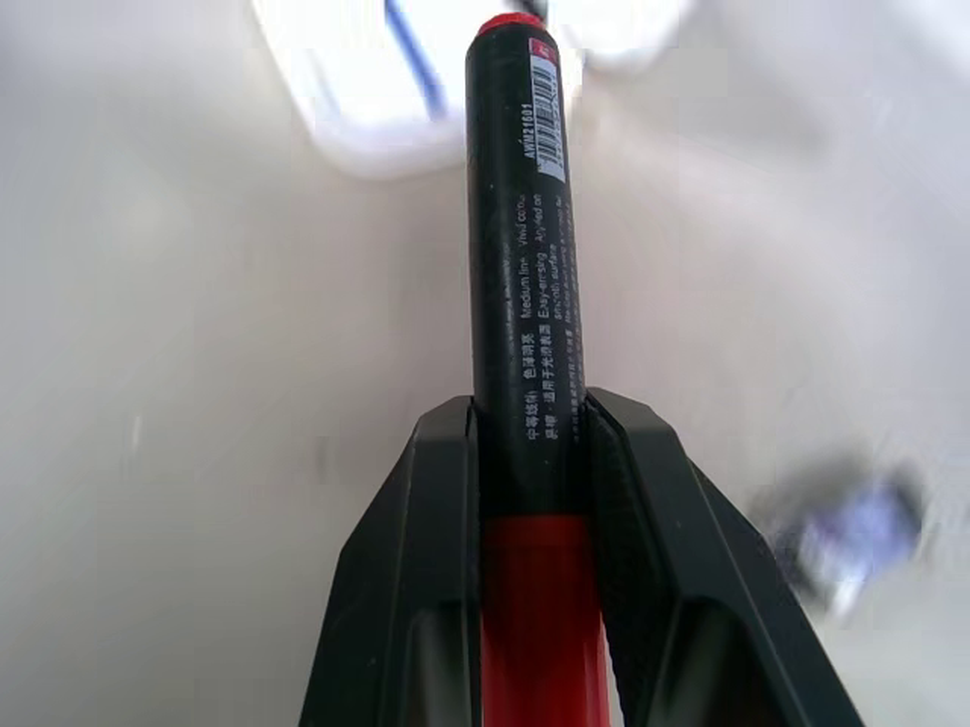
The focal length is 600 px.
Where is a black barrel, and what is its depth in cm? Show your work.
Position in the image: (531, 393)
Opposite edges: (470, 267), (575, 263)
Apparent size = √((575 - 470)² + (267 - 263)²) = 105 px
Actual size ≈ 1.6 cm
Depth = focal length × actual size / apparent size = 600 × 1.6 / 105 = 9.1 cm
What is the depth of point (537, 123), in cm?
9.8
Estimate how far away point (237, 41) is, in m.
0.197
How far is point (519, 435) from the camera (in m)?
0.083
